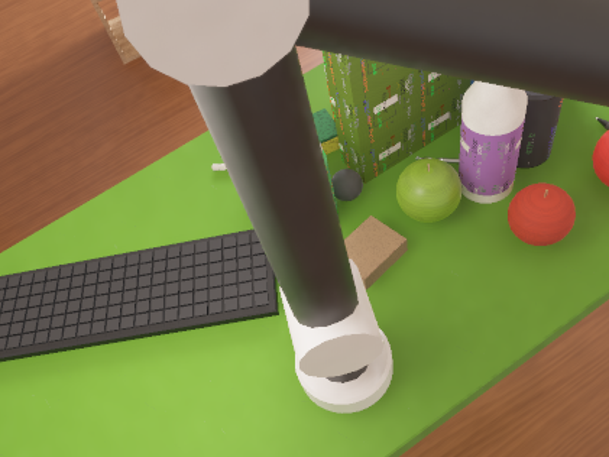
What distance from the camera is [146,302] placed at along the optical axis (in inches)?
28.98

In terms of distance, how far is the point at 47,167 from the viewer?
207.4 centimetres

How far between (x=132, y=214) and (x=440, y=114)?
0.453m

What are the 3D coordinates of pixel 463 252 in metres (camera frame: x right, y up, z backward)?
(0.193, -0.029, -0.717)

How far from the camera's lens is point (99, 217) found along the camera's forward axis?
2.830 feet

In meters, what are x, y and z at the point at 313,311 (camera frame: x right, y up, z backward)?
(0.007, -0.069, -0.486)

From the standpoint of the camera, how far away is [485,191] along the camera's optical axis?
73.6 cm

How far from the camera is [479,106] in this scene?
2.116ft

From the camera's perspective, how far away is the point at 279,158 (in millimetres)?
342

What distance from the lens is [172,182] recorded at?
877 mm

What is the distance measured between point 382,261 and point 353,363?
18.3cm

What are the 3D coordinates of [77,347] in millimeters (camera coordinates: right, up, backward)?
(-284, -150, -729)

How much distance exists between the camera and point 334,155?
0.850m

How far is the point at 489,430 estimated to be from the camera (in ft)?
4.204
